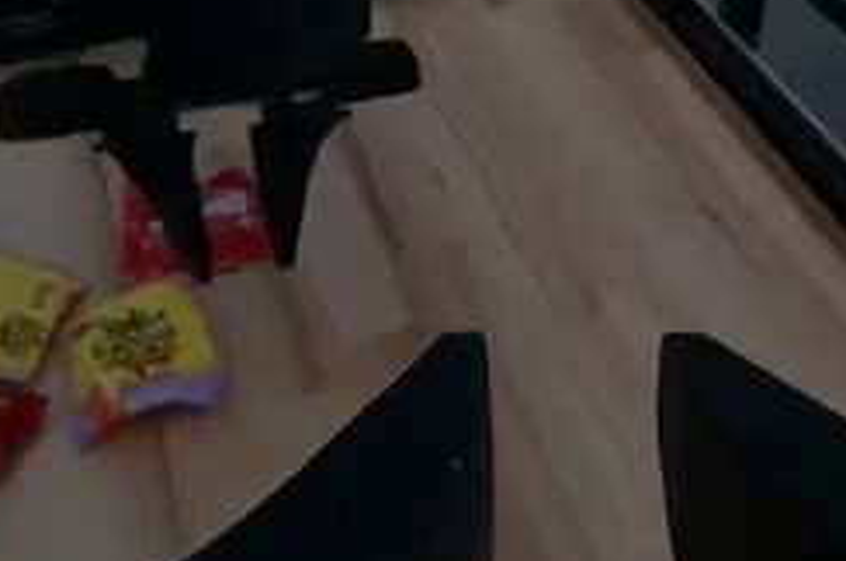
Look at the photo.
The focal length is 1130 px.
With the camera turning leftward, would whatever is at the centre of the current view leave the shot later or earlier than the yellow foil candy packet at column 140, row 341?

Earlier.

Measuring x from the photo's centre, increasing to the right, is the yellow foil candy packet at column 140, row 341's horizontal error positive or negative?

Negative.

